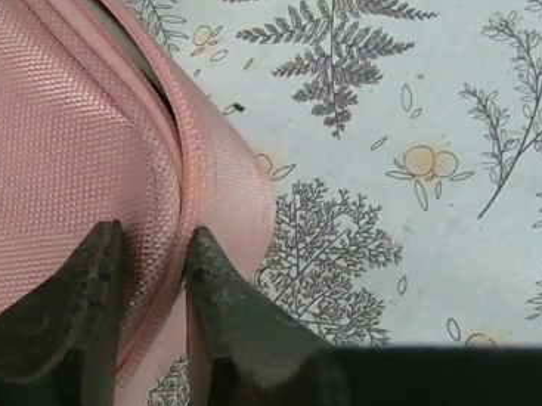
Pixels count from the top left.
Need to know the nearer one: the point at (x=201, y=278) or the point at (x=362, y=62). The point at (x=201, y=278).
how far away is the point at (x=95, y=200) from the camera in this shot 0.146 m.
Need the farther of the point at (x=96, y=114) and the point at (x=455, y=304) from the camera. The point at (x=455, y=304).
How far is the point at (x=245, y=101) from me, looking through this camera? 0.232 m.
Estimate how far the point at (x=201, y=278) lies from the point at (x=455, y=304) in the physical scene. 0.125 m.
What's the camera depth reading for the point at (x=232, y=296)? 0.100 m.
